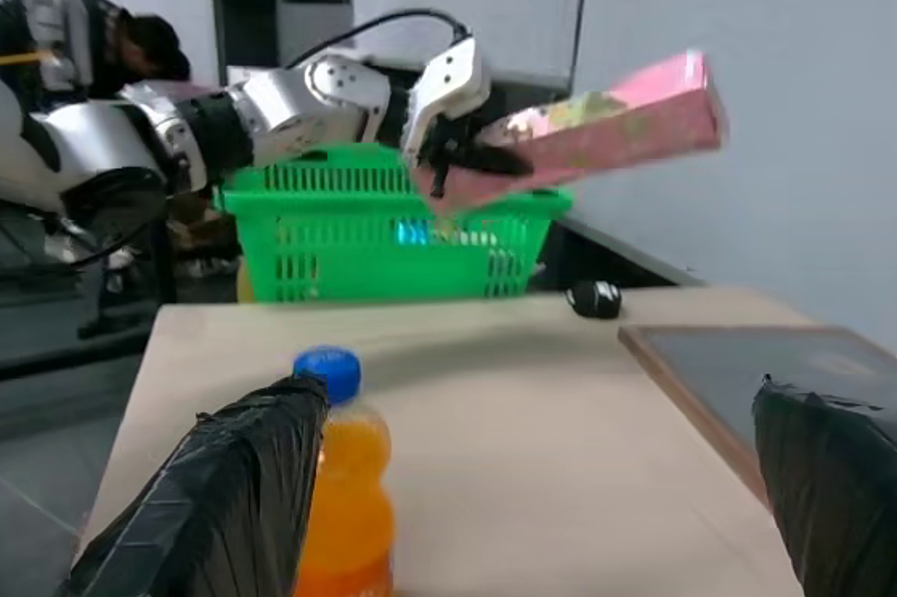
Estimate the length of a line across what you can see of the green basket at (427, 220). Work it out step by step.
Actual span ≈ 33.3 cm
Edge pixels: (238, 224), (554, 218)
Apparent span = √((554 - 238)² + (224 - 218)²) = 316 px
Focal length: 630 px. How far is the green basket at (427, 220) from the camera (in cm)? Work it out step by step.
Depth = focal length × actual span / apparent span = 630 × 33.3 / 316 = 66.4 cm
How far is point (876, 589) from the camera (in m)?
0.070
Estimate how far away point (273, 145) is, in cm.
45.2
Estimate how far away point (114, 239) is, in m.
0.418
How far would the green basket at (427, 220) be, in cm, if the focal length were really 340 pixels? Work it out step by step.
Depth = focal length × actual span / apparent span = 340 × 33.3 / 316 = 35.8 cm
